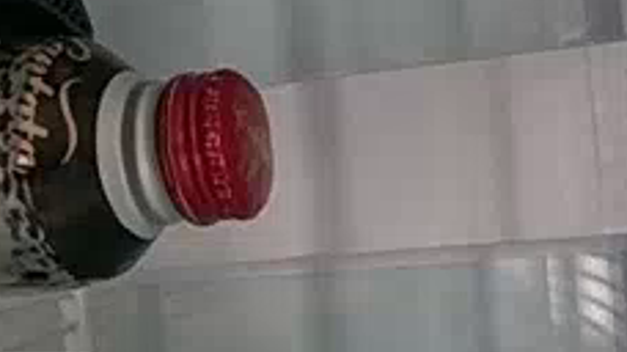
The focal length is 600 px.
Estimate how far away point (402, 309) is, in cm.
29.3
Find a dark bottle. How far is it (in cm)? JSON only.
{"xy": [6, 160], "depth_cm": 12.8}
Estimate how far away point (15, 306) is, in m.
0.265
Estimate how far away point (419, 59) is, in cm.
28.3
